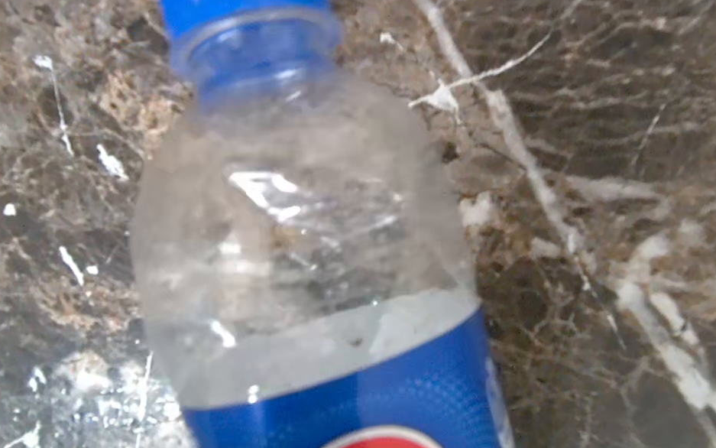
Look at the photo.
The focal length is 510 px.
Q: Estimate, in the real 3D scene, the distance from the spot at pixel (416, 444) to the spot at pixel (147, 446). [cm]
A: 9.3 cm
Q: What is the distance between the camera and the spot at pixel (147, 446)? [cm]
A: 13.8 cm
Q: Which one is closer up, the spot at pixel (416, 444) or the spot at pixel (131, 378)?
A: The spot at pixel (416, 444)
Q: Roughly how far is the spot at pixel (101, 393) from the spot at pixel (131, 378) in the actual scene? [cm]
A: 0.9 cm
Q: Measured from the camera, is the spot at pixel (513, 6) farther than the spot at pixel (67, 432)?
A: No
